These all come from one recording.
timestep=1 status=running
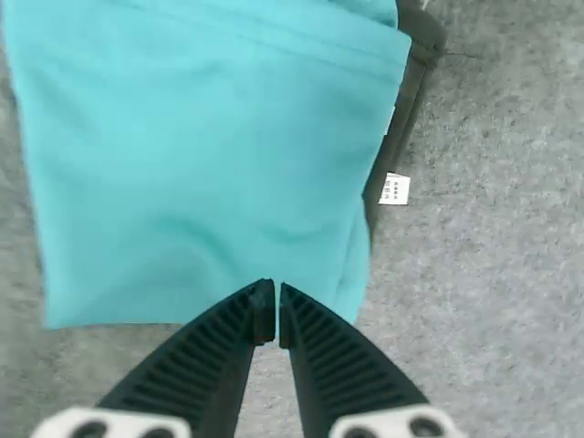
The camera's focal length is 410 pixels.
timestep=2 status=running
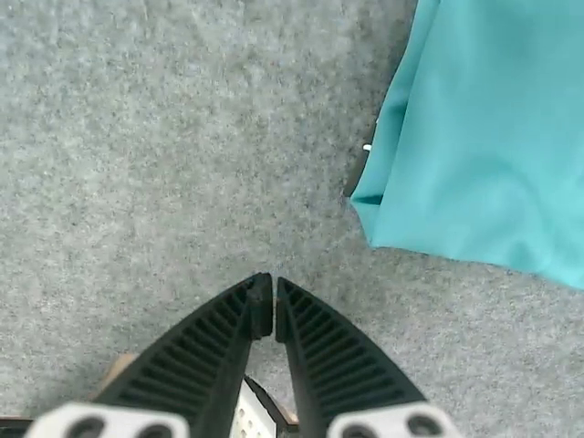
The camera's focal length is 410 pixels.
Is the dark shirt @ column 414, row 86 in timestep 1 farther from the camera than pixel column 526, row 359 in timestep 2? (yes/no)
No.

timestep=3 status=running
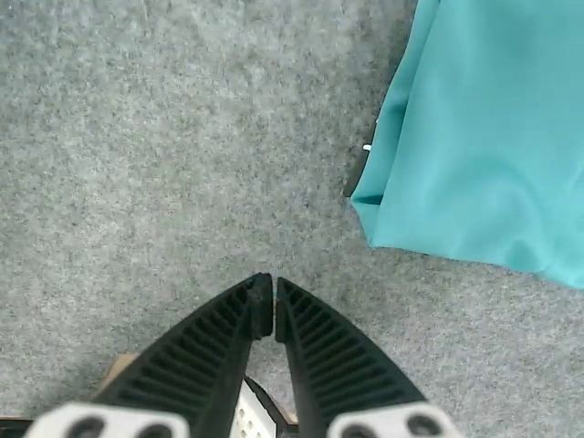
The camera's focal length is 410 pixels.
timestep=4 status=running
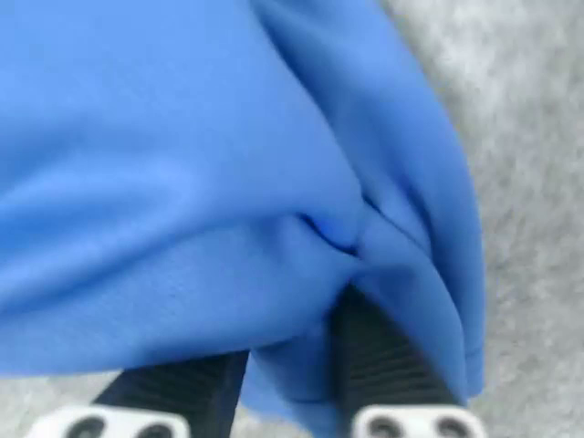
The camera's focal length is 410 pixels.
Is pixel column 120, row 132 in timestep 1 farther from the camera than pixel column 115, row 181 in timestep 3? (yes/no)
No.

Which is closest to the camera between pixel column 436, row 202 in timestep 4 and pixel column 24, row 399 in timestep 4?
Pixel column 436, row 202 in timestep 4.

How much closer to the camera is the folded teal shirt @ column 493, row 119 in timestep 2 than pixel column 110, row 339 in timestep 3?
7.0 cm.

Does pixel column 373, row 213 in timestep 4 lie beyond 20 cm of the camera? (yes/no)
No.

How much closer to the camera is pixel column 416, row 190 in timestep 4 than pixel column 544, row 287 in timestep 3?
14.6 cm.

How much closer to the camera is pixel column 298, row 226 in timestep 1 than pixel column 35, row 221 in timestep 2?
3.8 cm.

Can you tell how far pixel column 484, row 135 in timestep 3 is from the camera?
19.1 cm.

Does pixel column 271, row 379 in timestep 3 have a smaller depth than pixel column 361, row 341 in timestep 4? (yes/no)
No.

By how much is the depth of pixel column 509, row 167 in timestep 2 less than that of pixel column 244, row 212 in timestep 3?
3.5 cm.

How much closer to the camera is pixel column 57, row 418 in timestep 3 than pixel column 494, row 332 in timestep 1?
19.4 cm.

